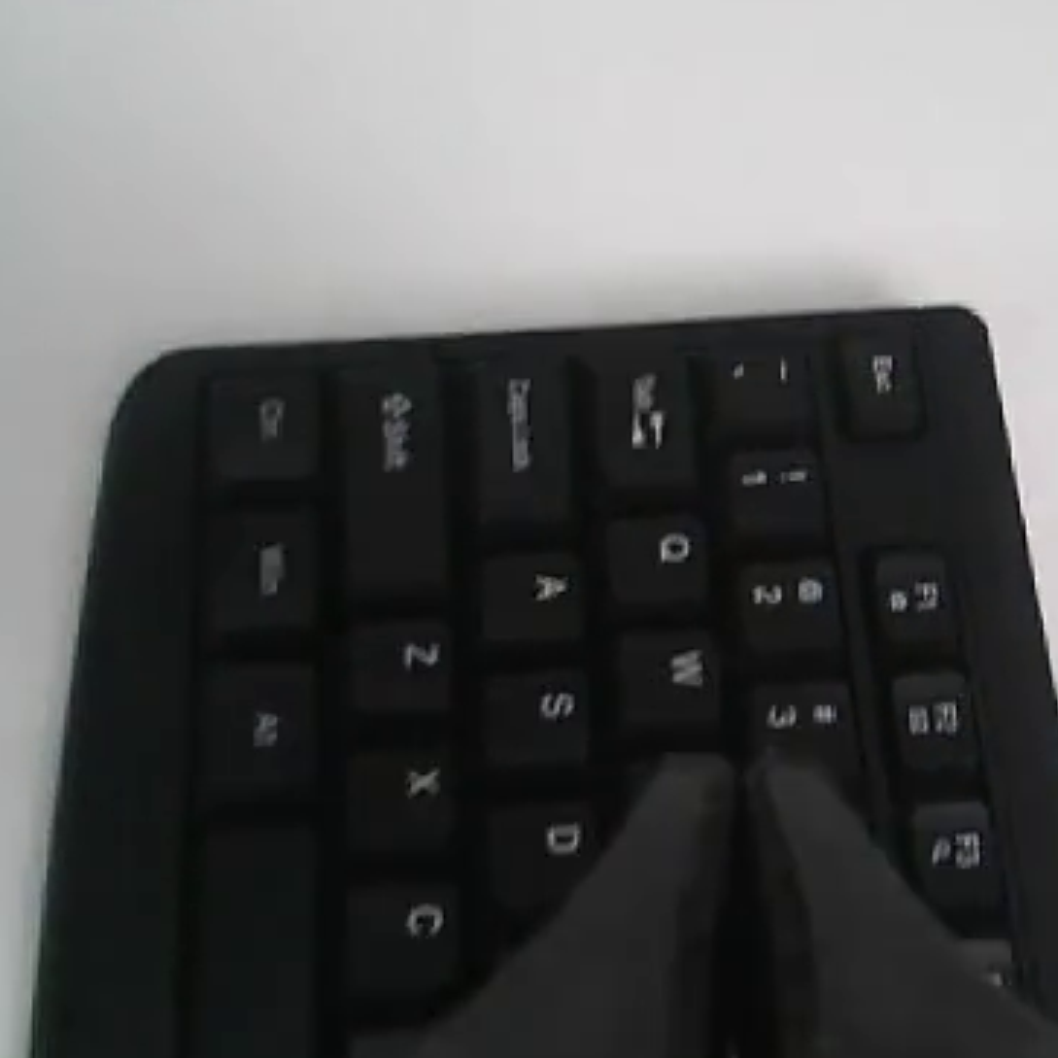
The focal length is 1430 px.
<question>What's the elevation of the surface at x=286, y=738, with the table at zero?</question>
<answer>0.8 inches</answer>
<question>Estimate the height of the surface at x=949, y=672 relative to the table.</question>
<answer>0.8 inches</answer>
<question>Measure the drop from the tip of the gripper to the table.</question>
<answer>3.9 inches</answer>
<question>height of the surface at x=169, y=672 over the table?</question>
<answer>0.6 inches</answer>
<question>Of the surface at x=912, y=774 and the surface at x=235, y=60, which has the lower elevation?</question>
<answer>The surface at x=235, y=60</answer>
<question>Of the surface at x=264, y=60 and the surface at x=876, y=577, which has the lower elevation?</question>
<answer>The surface at x=264, y=60</answer>
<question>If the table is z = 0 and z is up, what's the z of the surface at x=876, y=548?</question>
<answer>0.8 inches</answer>
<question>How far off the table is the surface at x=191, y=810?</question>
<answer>0.6 inches</answer>
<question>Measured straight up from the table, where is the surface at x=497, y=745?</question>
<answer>0.8 inches</answer>
